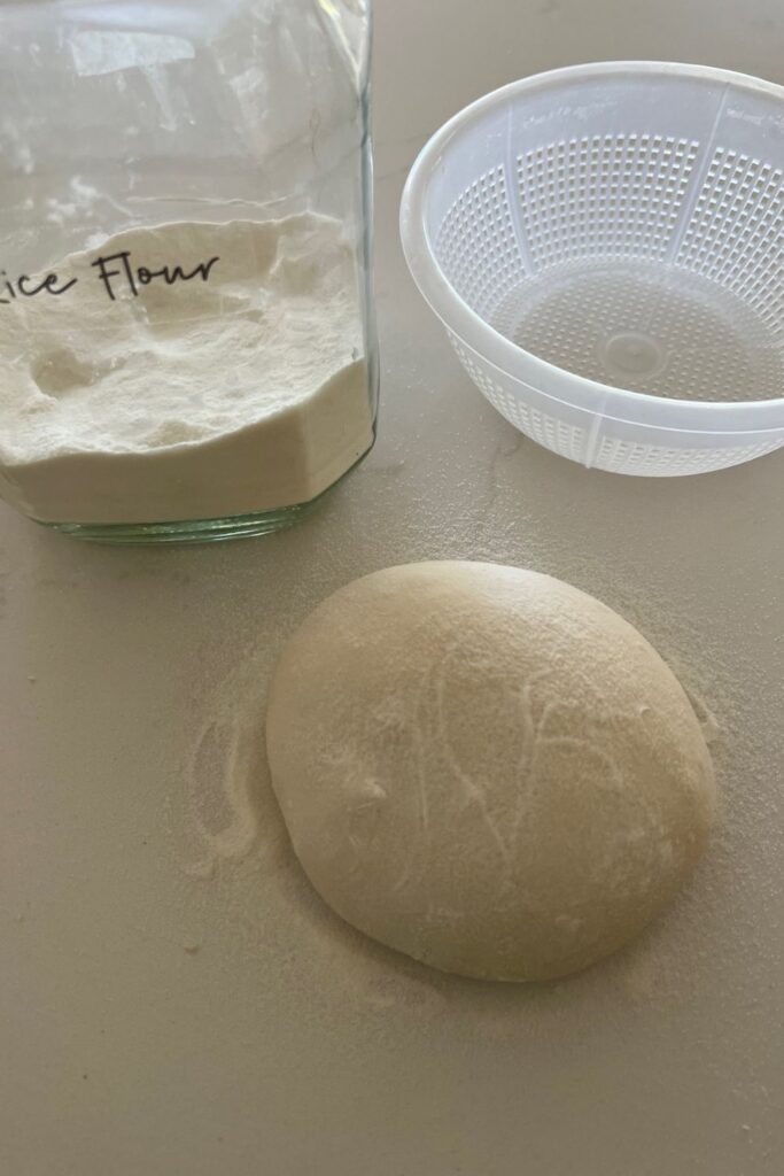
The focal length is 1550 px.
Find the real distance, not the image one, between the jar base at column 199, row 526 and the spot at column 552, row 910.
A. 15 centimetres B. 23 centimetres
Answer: B. 23 centimetres
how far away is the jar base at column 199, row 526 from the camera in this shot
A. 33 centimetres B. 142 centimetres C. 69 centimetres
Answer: C. 69 centimetres
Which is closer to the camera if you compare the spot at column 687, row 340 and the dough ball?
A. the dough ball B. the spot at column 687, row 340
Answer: A. the dough ball
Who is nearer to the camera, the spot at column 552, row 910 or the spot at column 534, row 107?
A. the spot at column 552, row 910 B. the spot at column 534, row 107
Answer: A. the spot at column 552, row 910
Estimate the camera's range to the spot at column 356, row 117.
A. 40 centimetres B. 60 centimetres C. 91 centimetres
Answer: B. 60 centimetres
